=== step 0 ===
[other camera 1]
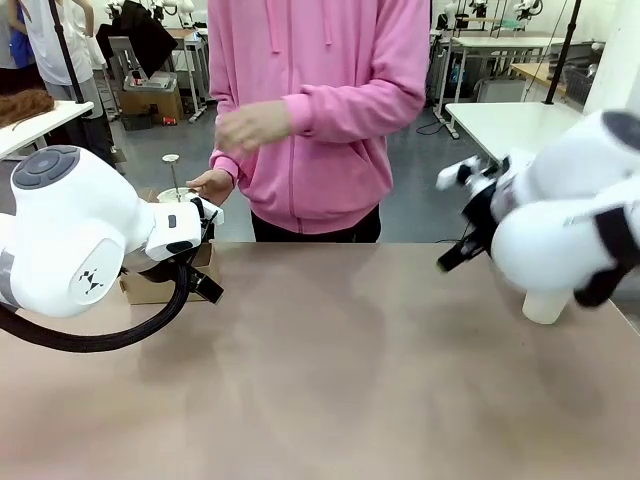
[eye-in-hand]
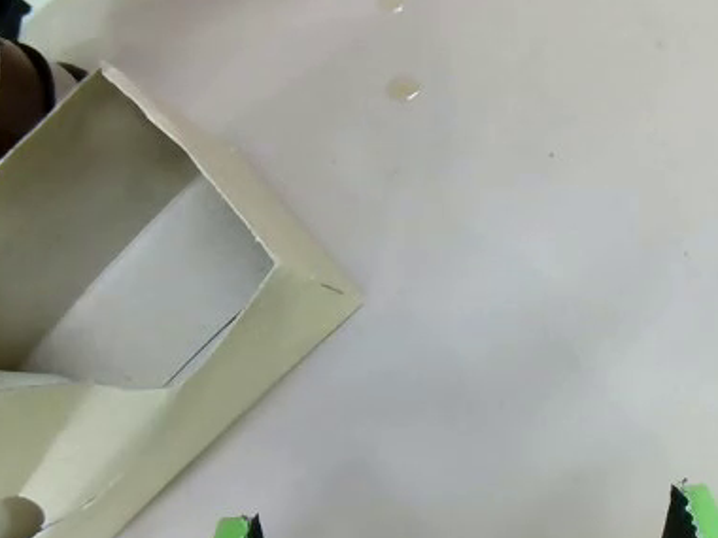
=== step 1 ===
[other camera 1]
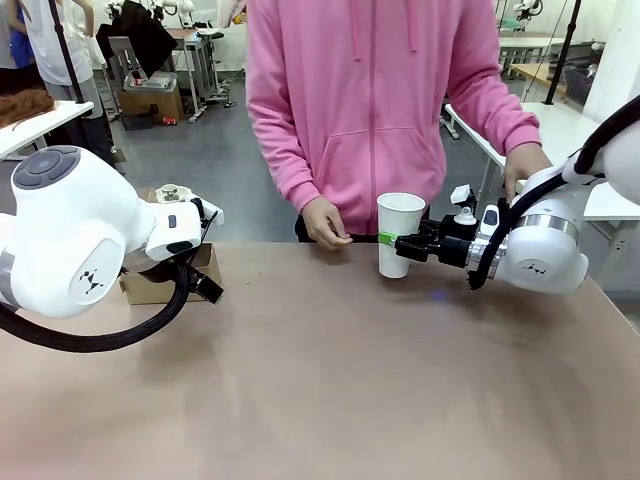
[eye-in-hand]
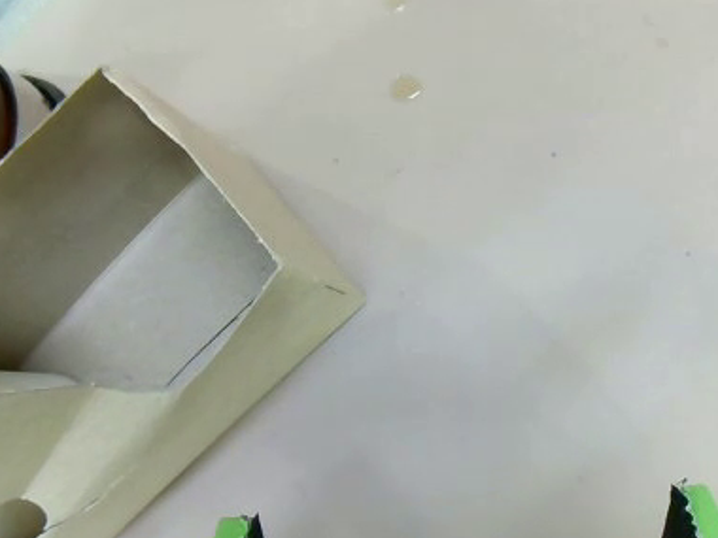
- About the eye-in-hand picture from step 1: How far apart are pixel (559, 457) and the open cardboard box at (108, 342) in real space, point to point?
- 18.4 cm
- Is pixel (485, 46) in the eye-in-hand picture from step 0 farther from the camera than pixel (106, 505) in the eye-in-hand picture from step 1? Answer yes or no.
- yes
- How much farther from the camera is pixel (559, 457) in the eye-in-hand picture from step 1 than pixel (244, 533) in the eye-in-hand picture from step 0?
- 10.1 cm
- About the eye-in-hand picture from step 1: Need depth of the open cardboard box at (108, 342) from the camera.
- 27.2 cm
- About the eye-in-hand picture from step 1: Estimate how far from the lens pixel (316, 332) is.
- 23.3 cm
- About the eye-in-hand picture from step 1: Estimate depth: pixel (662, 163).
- 23.1 cm
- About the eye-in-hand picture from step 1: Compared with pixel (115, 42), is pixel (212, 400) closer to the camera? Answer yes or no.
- yes
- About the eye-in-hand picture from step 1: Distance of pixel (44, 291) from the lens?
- 25.7 cm
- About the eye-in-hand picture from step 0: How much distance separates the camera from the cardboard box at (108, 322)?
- 27.4 cm
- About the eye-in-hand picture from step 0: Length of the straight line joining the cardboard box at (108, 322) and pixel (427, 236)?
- 13.6 cm
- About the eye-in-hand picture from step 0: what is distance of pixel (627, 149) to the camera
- 23.5 cm
